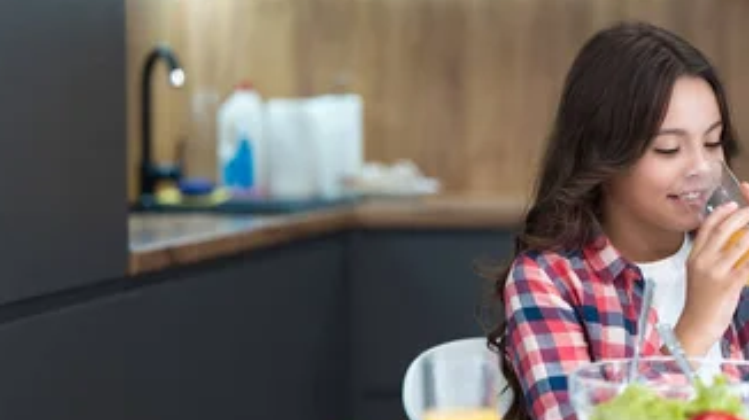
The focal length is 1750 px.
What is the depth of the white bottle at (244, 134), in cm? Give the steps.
Opposite edges: (239, 86), (242, 196)
Physical size ≈ 24.9 cm
Size in the image = √((242 - 239)² + (196 - 86)²) = 110 px
Distance from the camera = focal length × physical size / size in the image = 1750 × 24.9 / 110 = 396.1 cm
